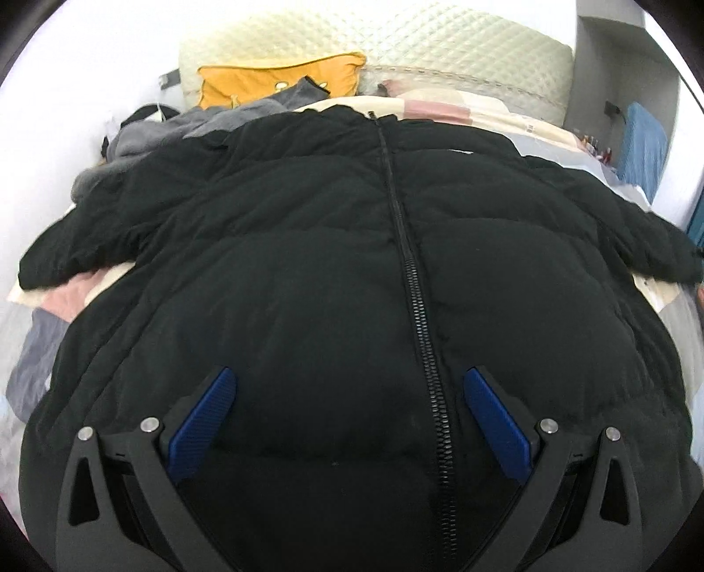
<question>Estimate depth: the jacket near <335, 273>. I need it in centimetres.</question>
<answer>16.1 centimetres.</answer>
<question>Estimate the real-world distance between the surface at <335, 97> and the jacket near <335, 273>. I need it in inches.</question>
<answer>30.3 inches.</answer>
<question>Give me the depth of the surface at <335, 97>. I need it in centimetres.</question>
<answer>67.4 centimetres.</answer>
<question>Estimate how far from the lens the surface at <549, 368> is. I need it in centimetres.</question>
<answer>10.5 centimetres.</answer>
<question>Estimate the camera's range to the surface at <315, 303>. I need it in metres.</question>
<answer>0.143 metres.</answer>
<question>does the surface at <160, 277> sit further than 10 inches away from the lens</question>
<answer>Nope.</answer>
